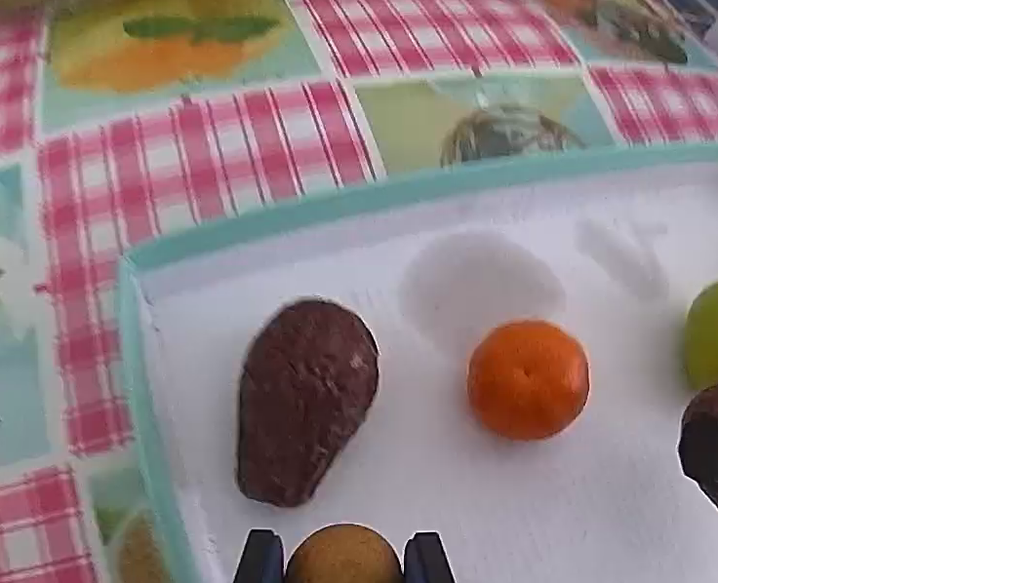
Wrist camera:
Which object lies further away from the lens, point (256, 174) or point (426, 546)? point (256, 174)
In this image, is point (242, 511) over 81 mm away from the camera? yes
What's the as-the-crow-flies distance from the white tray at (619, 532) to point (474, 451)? 57 mm
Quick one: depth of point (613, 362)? 199 mm
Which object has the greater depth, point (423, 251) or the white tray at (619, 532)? point (423, 251)
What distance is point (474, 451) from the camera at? 176 mm
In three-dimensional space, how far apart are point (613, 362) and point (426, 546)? 125 mm
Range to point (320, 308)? 159 mm
